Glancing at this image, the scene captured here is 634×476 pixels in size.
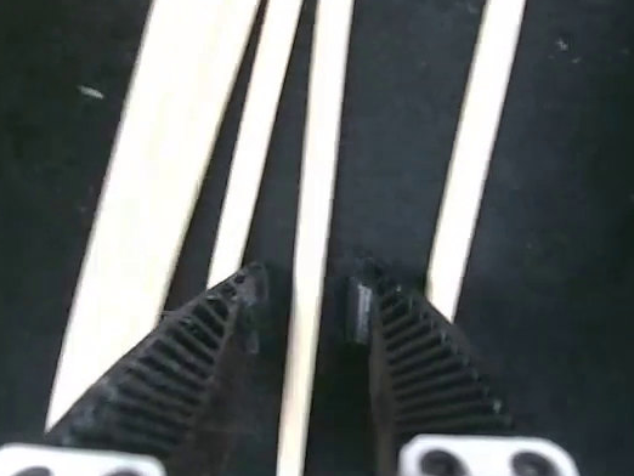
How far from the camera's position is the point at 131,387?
0.304 ft

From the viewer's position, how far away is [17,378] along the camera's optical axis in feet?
0.466

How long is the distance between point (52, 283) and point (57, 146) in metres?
0.034

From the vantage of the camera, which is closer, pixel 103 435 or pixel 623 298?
pixel 103 435

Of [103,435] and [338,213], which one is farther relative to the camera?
[338,213]

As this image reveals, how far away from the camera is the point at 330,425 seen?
148 mm

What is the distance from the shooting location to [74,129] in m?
0.120

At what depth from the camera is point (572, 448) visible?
0.494 feet

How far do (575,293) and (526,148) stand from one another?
0.127 feet

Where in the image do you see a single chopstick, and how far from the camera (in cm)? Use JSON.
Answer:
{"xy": [315, 159], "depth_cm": 12.3}

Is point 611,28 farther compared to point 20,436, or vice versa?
point 20,436

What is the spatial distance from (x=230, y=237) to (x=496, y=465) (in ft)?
0.250

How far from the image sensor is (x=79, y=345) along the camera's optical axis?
139 mm

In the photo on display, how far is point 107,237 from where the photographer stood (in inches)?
5.08

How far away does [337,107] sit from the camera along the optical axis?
119mm

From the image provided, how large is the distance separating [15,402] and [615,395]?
0.507 feet

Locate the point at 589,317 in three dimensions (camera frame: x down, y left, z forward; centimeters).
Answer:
(1.9, -6.6, 13.7)

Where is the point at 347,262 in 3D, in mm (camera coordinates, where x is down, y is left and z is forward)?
(6, -7, 132)
